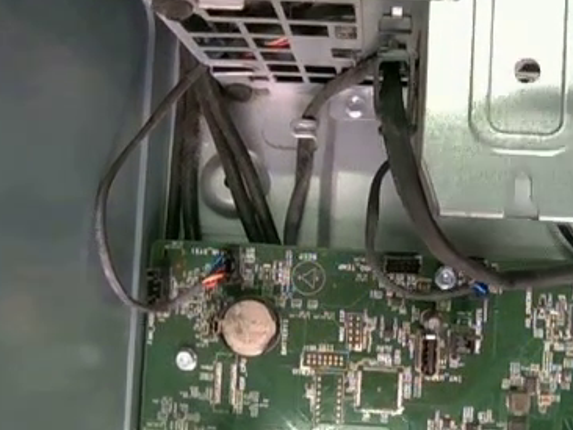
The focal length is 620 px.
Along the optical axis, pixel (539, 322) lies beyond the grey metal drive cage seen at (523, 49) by 7.4 cm.
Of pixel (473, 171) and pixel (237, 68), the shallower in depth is pixel (473, 171).
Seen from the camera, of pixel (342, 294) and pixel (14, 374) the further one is pixel (342, 294).
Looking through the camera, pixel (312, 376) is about 22.8 cm away.
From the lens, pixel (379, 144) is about 24.3 cm away.
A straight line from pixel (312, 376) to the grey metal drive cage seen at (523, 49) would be 13.8 cm long.
